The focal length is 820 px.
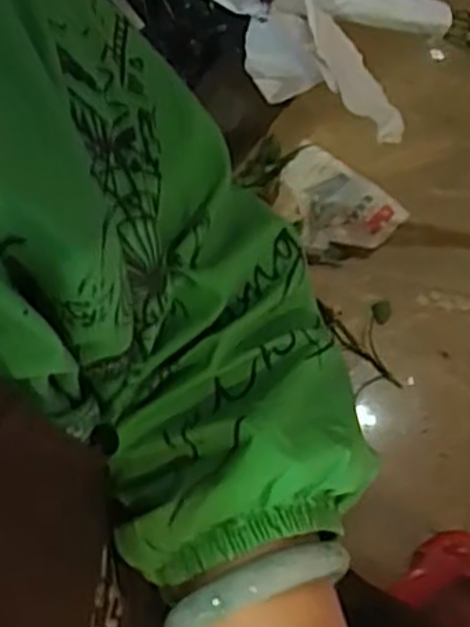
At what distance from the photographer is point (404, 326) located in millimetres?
1254

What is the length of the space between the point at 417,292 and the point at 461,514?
1.087 feet

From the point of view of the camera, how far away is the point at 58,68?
0.204 m

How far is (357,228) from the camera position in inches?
50.65

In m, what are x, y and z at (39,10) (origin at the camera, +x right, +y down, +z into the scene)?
(-0.049, -0.076, 0.198)

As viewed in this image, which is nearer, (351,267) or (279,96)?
(279,96)

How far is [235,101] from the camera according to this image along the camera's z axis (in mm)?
1245

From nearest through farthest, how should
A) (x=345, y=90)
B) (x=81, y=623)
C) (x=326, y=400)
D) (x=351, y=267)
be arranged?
(x=81, y=623) < (x=326, y=400) < (x=345, y=90) < (x=351, y=267)

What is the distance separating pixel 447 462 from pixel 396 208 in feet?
1.299

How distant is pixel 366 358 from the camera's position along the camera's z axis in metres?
1.229

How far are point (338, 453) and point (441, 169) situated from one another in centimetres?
110.6

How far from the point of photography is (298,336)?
322 millimetres

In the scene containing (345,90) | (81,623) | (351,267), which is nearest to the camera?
(81,623)

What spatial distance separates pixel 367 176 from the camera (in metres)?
1.301

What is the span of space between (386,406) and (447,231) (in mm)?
303

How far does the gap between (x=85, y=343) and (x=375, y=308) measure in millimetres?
1052

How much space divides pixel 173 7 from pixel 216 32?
57 millimetres

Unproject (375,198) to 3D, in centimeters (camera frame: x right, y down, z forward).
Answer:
(22.5, -18.4, 129.5)

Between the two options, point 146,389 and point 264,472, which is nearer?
point 264,472

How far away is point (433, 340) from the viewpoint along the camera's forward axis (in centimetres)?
125.3

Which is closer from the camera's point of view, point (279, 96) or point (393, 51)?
point (279, 96)

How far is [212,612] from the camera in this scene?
11.18 inches

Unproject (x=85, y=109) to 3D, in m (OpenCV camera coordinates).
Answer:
(-0.040, -0.054, 0.214)
